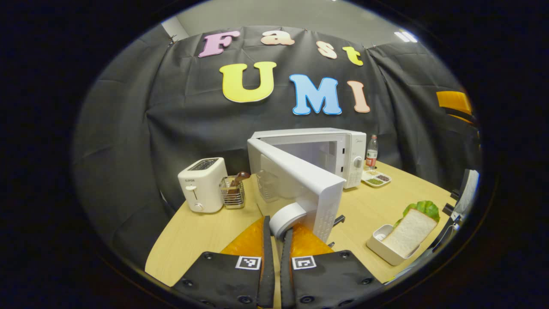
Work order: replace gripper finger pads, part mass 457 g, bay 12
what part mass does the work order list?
The work order lists a part mass of 457 g.
Taking the microwave door at column 300, row 182 as the closer one, how much farther is the surface at column 226, row 134? Round it.
62 centimeters
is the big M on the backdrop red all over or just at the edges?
Neither, the M is blue.
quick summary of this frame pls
Fisheye wrist view of a gripper in front of an open white microwave on a light wood table, with a white toaster and wire basket to the left, a bottle and a few other items to the right, and colorful letters reading "Fast UMI" on a black cloth behind.
Tell me which of the surface at column 350, row 234 and the surface at column 335, row 194 sits nearer to the lens.
the surface at column 335, row 194
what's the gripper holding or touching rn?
The fingertips are right at a rounded white part by the open microwave door and look to be touching it, though a firm grip isn't clear.
